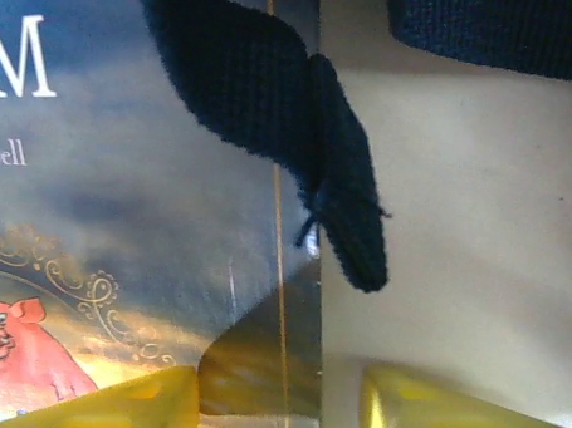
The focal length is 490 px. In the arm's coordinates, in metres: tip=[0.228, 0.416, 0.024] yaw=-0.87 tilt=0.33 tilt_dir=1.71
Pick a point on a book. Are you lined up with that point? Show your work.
Book: pixel (77, 241)
Going straight down, the gripper lands at: (283, 384)
Error right in the image ≈ -0.041 m
Error up in the image ≈ 0.026 m
Image right, in the arm's axes = (cos(yaw), sin(yaw)) = (cos(-0.87), sin(-0.87)) = (0.645, -0.764)
Image up, in the arm's axes = (-sin(yaw), cos(yaw)) = (0.764, 0.645)
Move = error right · image right + error up · image up = -0.041 · (0.645, -0.764) + 0.026 · (0.764, 0.645) = (-0.007, 0.048) m
Target = tip + move = (0.228, 0.416) + (-0.007, 0.048) = (0.221, 0.464) m
Length of the move = √((-0.007)² + 0.048²) = 0.049 m
Lined up (within 0.02 m)? 0.049 ≥ 0.02, so no
